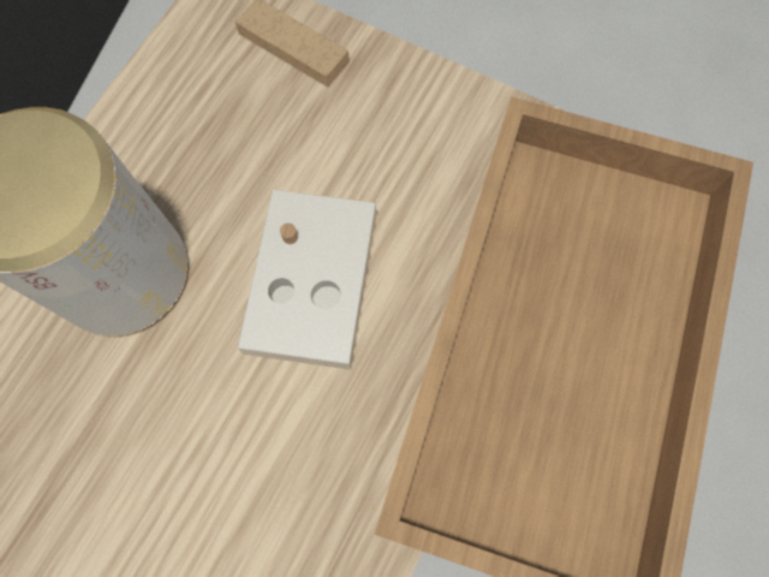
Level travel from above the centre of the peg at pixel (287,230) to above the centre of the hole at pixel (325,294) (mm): 39
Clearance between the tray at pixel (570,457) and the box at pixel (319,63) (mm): 104
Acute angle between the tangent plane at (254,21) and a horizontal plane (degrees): 0
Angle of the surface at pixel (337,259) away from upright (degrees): 90
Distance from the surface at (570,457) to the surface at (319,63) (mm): 264
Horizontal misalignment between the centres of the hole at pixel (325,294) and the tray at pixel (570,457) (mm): 128
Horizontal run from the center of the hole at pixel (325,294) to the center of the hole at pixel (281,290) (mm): 24
